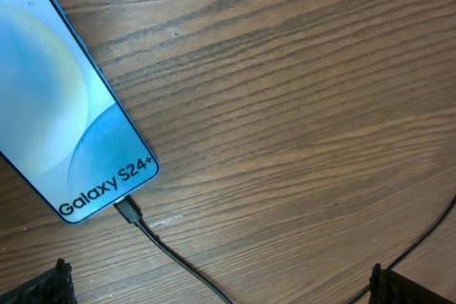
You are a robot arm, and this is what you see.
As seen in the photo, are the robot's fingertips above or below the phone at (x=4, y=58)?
below
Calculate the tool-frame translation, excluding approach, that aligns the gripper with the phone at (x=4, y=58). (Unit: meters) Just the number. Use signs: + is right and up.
[-0.115, 0.055]
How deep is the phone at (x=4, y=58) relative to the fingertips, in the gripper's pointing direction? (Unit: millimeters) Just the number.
102
